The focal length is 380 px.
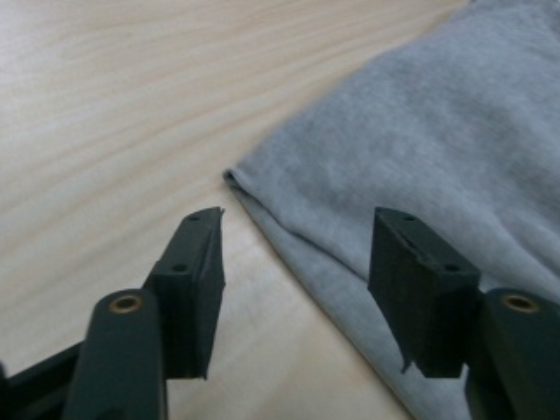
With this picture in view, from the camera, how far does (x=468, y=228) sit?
167 millimetres

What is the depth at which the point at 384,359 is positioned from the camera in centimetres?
13.3

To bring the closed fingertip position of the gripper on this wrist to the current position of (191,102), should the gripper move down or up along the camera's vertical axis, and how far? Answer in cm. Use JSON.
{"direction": "up", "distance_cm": 5.9}

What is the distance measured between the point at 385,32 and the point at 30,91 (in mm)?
206

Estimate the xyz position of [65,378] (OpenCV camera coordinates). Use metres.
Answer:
(-0.037, 0.029, 0.064)

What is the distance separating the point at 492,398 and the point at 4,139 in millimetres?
181

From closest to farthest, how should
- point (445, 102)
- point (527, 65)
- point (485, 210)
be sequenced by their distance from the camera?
1. point (485, 210)
2. point (445, 102)
3. point (527, 65)

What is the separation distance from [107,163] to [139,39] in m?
0.081

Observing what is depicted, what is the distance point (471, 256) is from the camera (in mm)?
165

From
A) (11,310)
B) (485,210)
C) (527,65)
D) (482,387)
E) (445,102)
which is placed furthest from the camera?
(527,65)

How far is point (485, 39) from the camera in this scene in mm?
247

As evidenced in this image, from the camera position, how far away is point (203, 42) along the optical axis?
0.668ft

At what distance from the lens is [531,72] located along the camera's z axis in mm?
235

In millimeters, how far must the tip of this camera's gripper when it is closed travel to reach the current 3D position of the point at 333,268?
42

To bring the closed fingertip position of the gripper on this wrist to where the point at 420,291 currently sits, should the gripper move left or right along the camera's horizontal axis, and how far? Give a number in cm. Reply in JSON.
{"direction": "right", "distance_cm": 2.2}

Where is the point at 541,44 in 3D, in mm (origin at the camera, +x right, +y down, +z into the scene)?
(174, -110, 257)

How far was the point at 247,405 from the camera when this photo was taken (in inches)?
4.76

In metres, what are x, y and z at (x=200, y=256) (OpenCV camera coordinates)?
(-0.017, 0.010, 0.078)

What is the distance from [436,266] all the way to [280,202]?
93 mm

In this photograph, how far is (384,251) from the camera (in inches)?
3.66

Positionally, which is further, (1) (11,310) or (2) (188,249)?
(1) (11,310)

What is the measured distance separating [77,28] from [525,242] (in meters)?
0.238

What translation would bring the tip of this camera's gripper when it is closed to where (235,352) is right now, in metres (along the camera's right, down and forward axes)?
(-0.021, 0.041, 0.014)

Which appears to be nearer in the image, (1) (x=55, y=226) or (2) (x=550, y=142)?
(1) (x=55, y=226)

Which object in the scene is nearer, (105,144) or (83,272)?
(83,272)

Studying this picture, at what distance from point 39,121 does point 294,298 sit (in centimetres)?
12.9

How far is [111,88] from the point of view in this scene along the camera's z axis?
0.174 meters
